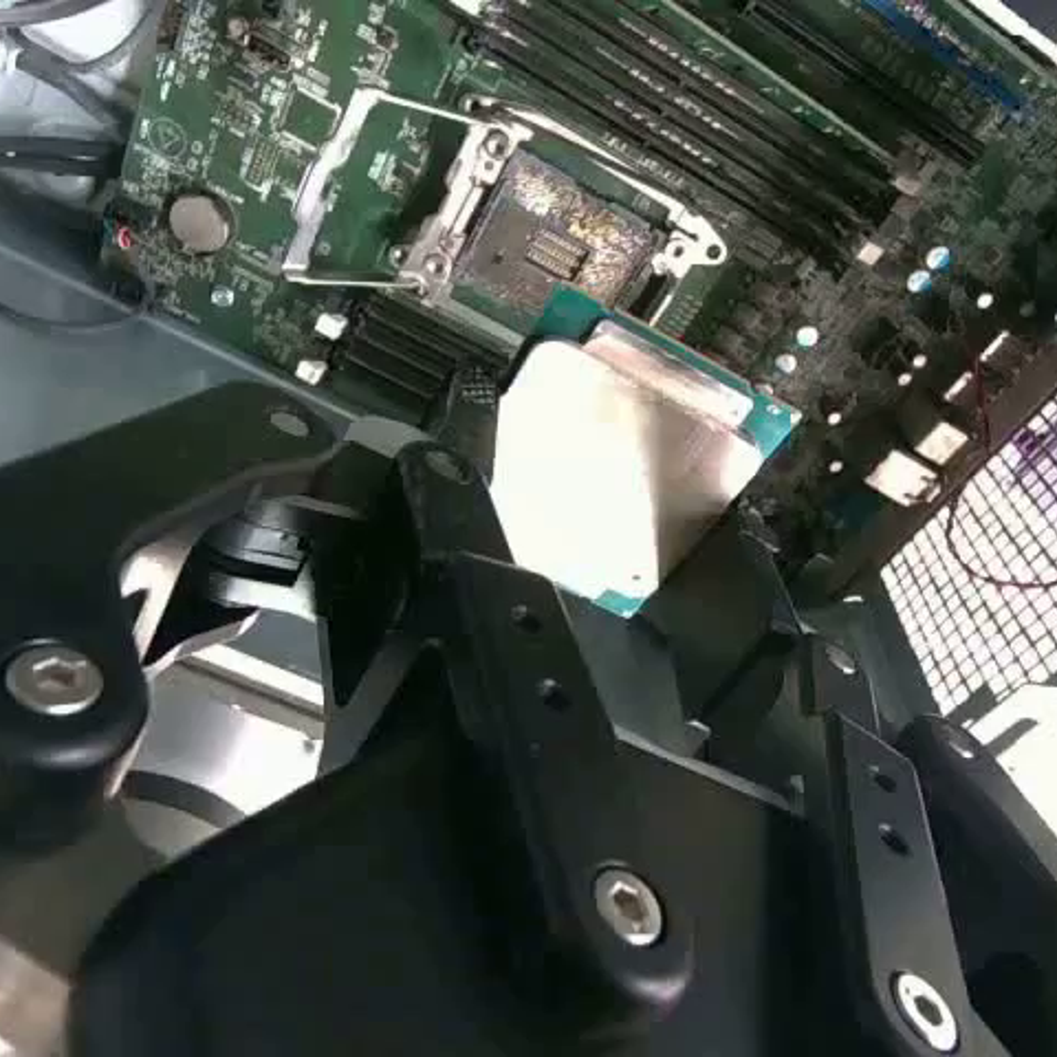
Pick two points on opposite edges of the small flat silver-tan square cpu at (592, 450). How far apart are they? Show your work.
Real size ≈ 4.2 cm
Edges: (499, 398), (716, 519)
Size in pixels = √((716 − 499)² + (519 − 398)²) = 248 px
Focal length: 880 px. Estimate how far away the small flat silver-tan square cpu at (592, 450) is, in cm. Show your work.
Distance = focal length × real size / size in pixels = 880 × 4.2 / 248 = 14.9 cm
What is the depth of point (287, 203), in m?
0.299
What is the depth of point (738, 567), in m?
0.138
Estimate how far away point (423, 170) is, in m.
0.291
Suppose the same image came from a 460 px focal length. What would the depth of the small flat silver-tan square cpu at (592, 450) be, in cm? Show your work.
Distance = focal length × real size / size in pixels = 460 × 4.2 / 248 = 7.8 cm
